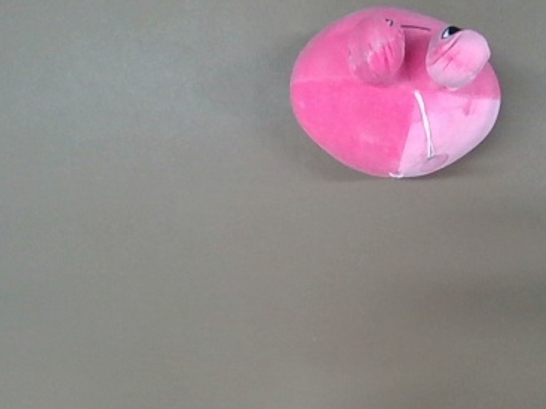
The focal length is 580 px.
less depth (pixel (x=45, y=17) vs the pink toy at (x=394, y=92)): pink toy at (x=394, y=92)
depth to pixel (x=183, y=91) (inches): 25
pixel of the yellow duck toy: Not found
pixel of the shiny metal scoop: Not in frame
